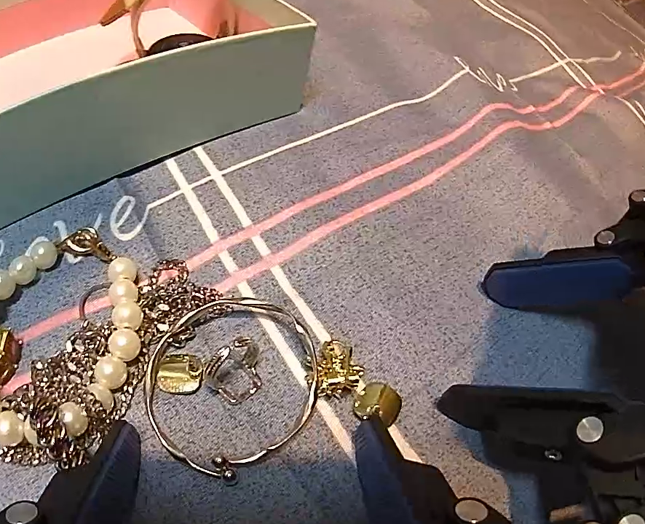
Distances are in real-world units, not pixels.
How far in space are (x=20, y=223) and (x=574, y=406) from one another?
0.630 feet

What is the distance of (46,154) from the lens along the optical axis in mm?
131

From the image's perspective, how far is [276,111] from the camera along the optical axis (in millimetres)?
198

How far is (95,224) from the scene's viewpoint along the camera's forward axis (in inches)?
5.85

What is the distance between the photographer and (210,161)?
178 millimetres

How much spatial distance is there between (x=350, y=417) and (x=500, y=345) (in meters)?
0.061

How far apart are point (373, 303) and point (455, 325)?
30 mm

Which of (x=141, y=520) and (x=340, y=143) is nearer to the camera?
(x=141, y=520)

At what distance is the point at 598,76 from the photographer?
0.995 feet

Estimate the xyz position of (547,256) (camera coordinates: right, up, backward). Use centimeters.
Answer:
(7.9, 0.4, -14.2)

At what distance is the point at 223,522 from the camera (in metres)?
0.100

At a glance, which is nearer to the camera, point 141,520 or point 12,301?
point 141,520

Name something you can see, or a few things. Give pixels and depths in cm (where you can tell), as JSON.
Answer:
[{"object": "silver bangle", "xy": [155, 408]}, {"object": "watch", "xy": [170, 2], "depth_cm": 25.3}, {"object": "silver chain", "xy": [49, 410]}, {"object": "pale green box", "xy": [76, 162], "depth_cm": 14.4}]

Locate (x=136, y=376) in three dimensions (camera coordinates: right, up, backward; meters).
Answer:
(-0.055, -0.033, -0.121)

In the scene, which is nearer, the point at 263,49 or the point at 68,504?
the point at 68,504

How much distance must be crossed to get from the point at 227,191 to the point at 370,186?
0.191 ft

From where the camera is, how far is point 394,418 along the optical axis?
12.6cm

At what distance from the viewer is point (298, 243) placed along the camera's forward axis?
0.531 feet
